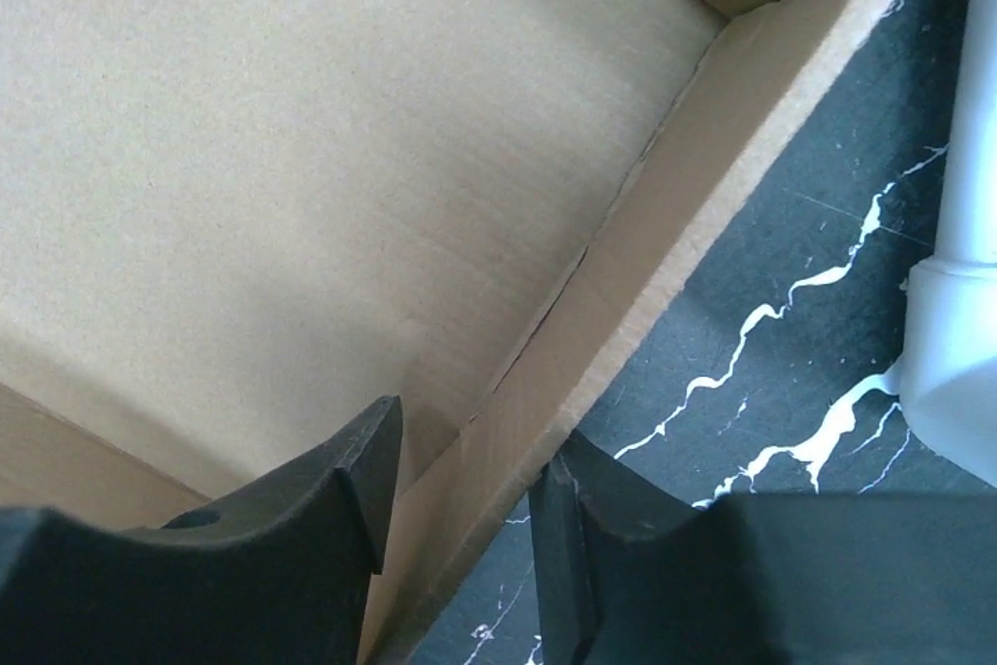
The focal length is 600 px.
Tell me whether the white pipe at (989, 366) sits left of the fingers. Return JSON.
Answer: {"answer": false}
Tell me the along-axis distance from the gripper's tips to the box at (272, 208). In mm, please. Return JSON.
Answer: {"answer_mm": 40}
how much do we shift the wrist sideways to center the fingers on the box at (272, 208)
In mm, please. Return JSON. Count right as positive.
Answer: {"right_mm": -47}
